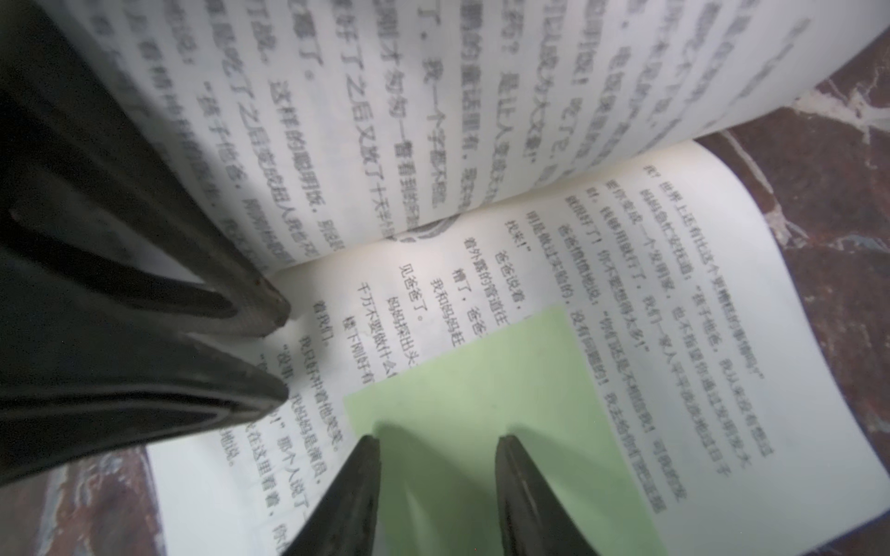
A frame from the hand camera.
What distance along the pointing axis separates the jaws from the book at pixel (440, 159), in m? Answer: 0.018 m
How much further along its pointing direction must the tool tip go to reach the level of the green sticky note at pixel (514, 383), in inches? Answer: 0.7 in
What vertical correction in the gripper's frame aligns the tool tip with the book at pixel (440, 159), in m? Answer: up: 0.077 m
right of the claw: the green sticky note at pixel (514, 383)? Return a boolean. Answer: true
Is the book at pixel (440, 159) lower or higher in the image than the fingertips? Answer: higher
